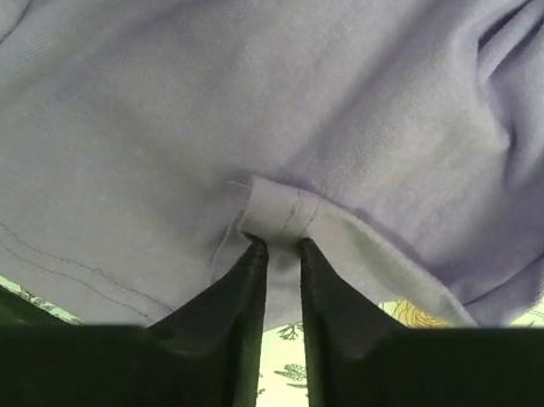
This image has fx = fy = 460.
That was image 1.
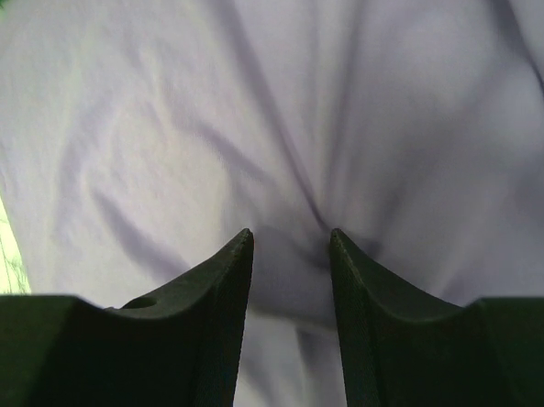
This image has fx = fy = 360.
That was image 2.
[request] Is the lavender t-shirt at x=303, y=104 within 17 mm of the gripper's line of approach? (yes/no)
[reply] no
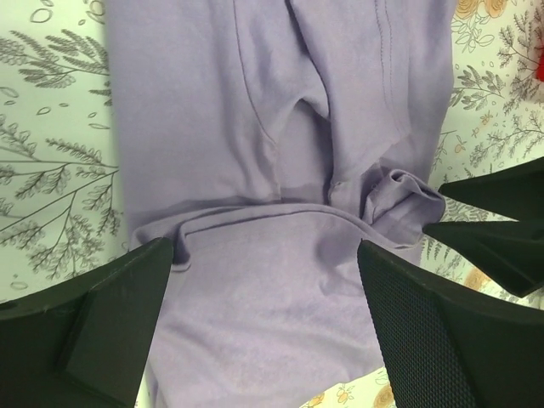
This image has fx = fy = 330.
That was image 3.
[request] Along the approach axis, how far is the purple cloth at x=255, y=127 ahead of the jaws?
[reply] Roughly 70 mm ahead of the tips.
